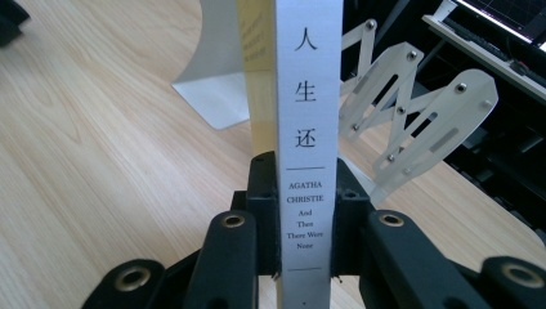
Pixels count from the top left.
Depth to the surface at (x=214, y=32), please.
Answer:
The camera sees the surface at (x=214, y=32) at a depth of 0.322 metres.
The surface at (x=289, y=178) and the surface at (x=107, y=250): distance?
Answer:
Going straight from the surface at (x=289, y=178) to the surface at (x=107, y=250) covers 0.171 metres.
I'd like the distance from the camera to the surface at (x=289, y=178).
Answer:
Relative to the camera, the surface at (x=289, y=178) sits at a depth of 0.071 metres.
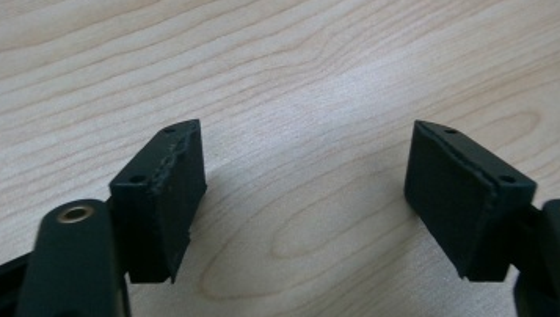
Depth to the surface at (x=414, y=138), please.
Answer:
The camera sees the surface at (x=414, y=138) at a depth of 0.090 metres.
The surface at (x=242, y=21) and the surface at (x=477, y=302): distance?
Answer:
Going straight from the surface at (x=242, y=21) to the surface at (x=477, y=302) covers 0.126 metres.
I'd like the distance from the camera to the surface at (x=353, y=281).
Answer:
Relative to the camera, the surface at (x=353, y=281) sits at a depth of 0.095 metres.
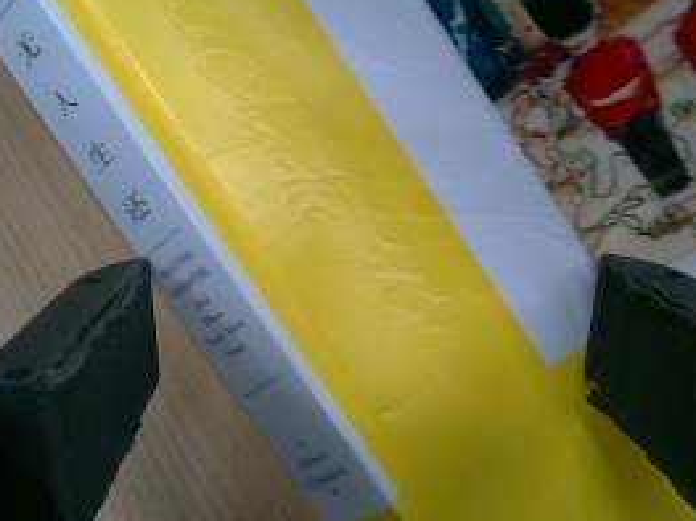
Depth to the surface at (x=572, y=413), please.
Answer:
The camera sees the surface at (x=572, y=413) at a depth of 0.094 metres.
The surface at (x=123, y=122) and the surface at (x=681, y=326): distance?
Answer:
Going straight from the surface at (x=123, y=122) to the surface at (x=681, y=326) covers 0.084 metres.
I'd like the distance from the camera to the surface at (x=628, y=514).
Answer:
Relative to the camera, the surface at (x=628, y=514) sits at a depth of 0.092 metres.
